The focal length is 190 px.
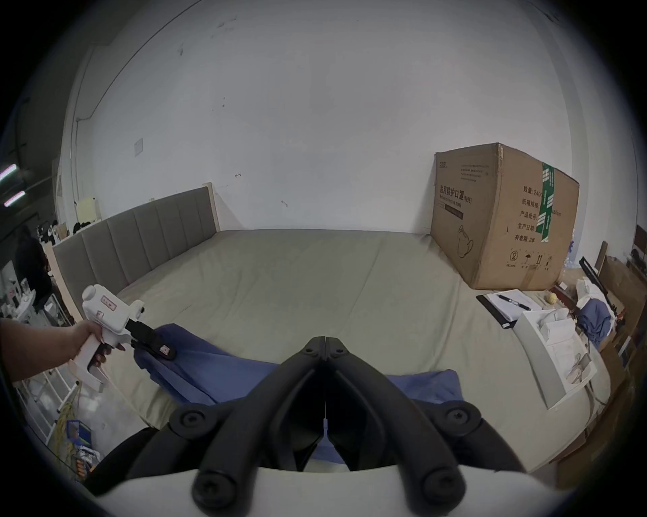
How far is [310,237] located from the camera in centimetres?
104.7

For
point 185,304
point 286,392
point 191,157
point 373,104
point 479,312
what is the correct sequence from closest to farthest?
point 286,392, point 479,312, point 185,304, point 373,104, point 191,157

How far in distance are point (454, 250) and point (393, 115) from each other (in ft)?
2.593

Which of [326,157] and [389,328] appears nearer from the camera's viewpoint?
[389,328]

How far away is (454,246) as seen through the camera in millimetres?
711

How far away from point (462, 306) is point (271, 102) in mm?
1414

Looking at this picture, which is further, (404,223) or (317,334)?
(404,223)

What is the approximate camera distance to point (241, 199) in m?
1.233

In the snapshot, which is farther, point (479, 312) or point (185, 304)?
point (185, 304)

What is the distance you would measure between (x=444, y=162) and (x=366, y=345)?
0.930 m

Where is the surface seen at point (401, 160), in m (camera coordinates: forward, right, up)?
(0.937, 0.440, 0.556)

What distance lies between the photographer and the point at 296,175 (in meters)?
1.097

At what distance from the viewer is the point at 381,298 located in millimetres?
537

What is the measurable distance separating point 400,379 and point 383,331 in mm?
145

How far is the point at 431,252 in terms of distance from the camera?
819mm

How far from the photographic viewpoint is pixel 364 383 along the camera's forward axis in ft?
0.208

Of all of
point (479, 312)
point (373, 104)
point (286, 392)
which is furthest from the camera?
point (373, 104)

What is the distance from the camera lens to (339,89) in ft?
2.676

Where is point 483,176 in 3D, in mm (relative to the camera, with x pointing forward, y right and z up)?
(452, 531, 274)

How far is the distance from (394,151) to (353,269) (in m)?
0.739

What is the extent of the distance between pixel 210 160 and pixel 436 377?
1662 millimetres

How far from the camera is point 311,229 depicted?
4.034 feet

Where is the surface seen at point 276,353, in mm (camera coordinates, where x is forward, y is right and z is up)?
(379, -102, -206)
